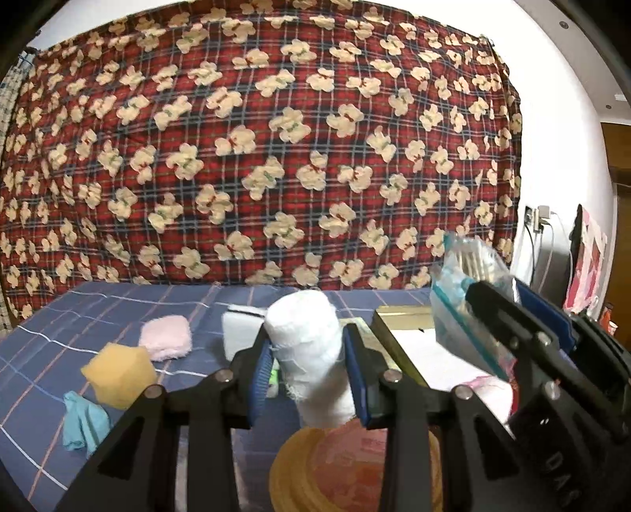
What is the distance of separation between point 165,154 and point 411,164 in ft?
1.69

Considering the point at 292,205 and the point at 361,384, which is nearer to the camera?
the point at 361,384

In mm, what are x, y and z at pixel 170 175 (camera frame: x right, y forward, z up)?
(-259, 375, 177)

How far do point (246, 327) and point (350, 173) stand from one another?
1.215 ft

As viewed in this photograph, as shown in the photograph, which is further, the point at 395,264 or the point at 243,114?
the point at 395,264

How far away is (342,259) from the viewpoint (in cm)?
51.9

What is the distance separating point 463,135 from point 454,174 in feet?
0.41

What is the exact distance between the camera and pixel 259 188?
16.67 inches

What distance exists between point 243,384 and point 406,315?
31.1 cm

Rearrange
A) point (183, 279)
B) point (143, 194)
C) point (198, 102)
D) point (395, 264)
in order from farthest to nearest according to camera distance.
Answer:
point (395, 264)
point (183, 279)
point (143, 194)
point (198, 102)

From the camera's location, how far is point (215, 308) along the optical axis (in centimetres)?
38.6

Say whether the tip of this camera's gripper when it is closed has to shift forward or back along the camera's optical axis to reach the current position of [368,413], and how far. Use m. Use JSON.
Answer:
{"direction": "back", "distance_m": 0.065}

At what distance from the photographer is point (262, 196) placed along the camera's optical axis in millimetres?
430

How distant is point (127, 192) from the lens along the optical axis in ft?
1.21

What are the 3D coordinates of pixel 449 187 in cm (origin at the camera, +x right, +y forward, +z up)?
(35.4, 50.7, 20.7)

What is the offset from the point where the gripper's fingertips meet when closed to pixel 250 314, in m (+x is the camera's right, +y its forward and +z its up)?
(-0.054, 0.089, -0.008)

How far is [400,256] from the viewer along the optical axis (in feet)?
1.79

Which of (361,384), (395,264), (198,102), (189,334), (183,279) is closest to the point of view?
(361,384)

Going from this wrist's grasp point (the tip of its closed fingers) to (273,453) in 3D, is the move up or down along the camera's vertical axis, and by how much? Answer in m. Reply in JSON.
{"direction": "down", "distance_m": 0.114}

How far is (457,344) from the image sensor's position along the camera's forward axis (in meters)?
0.10

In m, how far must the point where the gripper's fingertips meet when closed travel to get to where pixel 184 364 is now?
0.20

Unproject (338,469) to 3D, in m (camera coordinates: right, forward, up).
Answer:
(0.017, 0.100, -0.112)

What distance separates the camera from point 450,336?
0.10 metres

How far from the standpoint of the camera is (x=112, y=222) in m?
0.38

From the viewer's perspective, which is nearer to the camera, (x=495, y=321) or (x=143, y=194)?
(x=495, y=321)

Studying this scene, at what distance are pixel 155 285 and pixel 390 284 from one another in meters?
0.54

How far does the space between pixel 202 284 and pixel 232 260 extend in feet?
0.28
